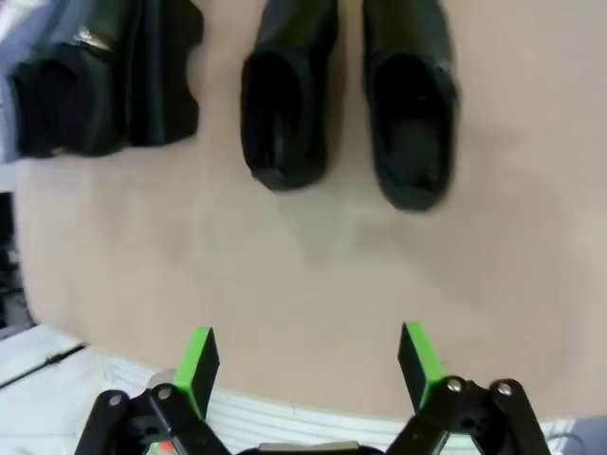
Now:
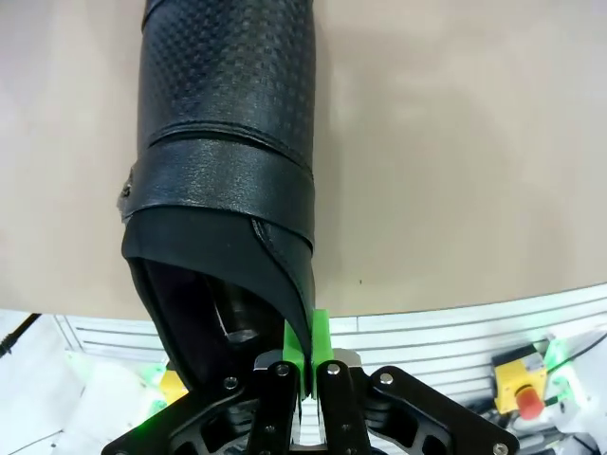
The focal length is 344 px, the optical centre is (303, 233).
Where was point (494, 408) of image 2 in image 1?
out of view
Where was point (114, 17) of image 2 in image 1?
[158, 225]
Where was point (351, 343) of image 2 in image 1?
[288, 425]
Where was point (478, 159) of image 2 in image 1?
[316, 336]
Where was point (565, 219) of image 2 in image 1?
[380, 377]
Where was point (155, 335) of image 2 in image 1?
hidden
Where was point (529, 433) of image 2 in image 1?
out of view
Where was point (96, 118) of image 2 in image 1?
[147, 270]
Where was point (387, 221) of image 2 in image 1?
[269, 356]
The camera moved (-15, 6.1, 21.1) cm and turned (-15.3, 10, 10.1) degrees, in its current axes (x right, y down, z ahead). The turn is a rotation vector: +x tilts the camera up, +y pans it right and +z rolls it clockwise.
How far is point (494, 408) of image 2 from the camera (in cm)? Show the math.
In image 1: out of view, so can't triangulate
Depth by eye ≈ 45.4 cm
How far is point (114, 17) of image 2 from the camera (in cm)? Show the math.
In image 1: (158, 225)
Lens distortion: too large to triangulate
Depth by eye ≈ 16.6 cm
